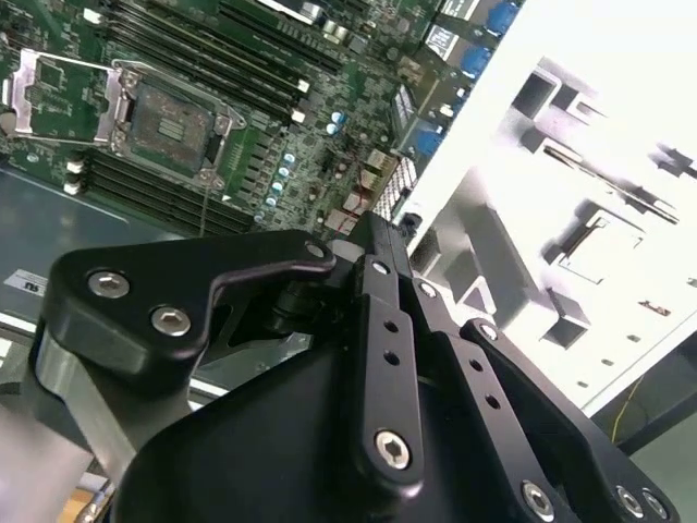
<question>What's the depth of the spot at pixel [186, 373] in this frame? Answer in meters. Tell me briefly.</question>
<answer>About 0.071 m.</answer>
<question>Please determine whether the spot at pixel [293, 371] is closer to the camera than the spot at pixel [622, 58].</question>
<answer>yes</answer>
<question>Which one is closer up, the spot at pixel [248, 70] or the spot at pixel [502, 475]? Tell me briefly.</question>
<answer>The spot at pixel [502, 475], I think.</answer>
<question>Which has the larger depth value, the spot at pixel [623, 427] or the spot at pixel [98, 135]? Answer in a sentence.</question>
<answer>The more distant is the spot at pixel [623, 427].</answer>
